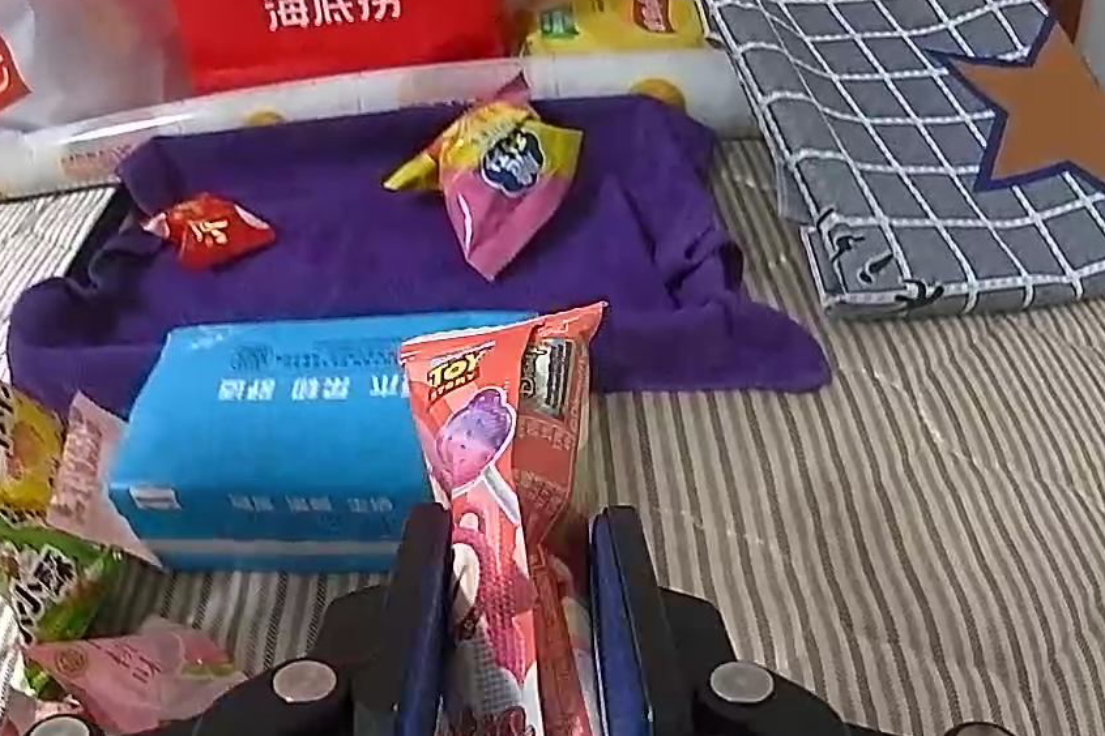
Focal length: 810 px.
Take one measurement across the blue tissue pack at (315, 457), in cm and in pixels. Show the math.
Real size ≈ 9.5 cm
Endpoints: (312, 319), (318, 571)
Apparent size = √((318 − 312)² + (571 − 319)²) = 252 px
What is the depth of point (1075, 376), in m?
0.335
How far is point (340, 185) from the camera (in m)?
0.478
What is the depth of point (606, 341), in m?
0.332
